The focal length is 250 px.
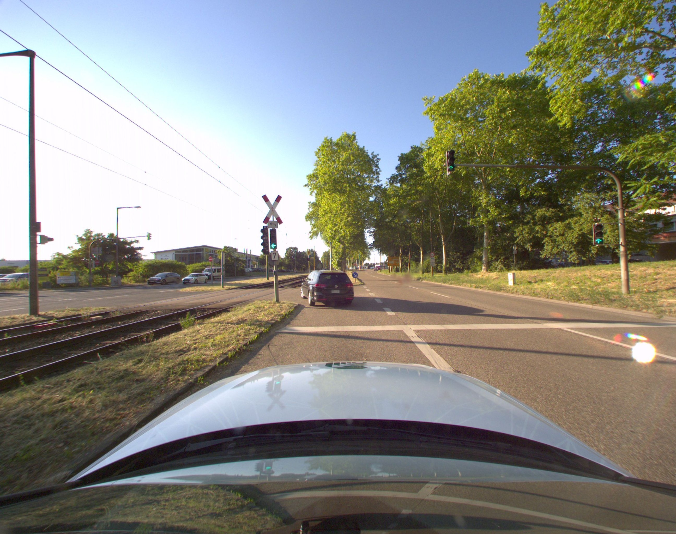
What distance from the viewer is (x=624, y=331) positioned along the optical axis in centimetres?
581

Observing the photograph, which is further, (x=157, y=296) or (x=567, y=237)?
(x=567, y=237)

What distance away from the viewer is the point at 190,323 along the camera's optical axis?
7108 mm

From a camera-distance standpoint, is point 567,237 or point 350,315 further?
point 567,237

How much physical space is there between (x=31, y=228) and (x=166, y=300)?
6.15m

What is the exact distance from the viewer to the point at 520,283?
16.1 metres

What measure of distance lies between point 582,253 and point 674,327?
1870 centimetres

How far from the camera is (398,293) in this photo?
50.2 feet

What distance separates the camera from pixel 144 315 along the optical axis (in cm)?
970

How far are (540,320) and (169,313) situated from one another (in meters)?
12.7

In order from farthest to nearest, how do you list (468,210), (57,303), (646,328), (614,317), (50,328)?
(468,210) → (57,303) → (50,328) → (614,317) → (646,328)

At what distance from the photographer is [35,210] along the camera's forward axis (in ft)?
31.1

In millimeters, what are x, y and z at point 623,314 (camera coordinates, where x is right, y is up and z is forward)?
(8864, -1519, 7987)

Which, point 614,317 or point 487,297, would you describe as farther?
point 487,297

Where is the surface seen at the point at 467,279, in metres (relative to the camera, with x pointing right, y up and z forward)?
(10.63, -1.15, 21.60)

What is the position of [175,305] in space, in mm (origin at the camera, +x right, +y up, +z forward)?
(-7670, -1808, 11618)

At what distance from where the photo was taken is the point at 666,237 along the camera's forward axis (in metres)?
34.2

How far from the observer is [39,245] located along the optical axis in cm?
958

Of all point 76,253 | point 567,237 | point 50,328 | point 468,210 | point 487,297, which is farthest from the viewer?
point 468,210

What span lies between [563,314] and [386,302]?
6.02 metres

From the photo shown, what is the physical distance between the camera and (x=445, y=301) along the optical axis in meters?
11.6

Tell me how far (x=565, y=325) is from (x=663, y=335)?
5.18 ft

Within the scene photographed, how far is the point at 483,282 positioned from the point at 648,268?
7.80 metres
